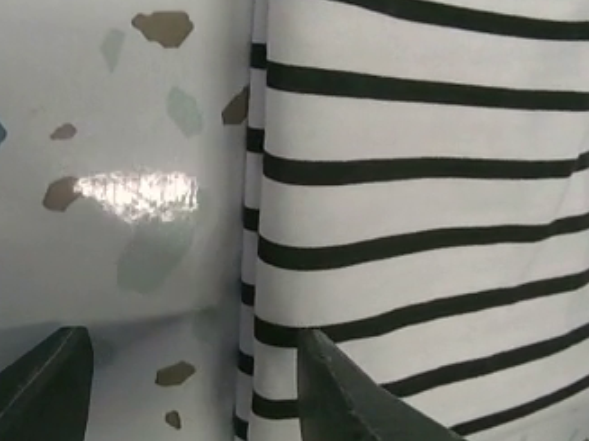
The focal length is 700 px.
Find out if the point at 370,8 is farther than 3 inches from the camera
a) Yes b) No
a)
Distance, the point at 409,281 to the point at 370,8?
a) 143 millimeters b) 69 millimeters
b)
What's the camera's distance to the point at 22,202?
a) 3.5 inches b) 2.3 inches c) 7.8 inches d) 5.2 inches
d)
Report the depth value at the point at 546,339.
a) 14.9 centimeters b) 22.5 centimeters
b)
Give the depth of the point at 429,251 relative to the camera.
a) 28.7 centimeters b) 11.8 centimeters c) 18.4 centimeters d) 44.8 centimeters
c)
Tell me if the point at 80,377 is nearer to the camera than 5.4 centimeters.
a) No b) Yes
a)
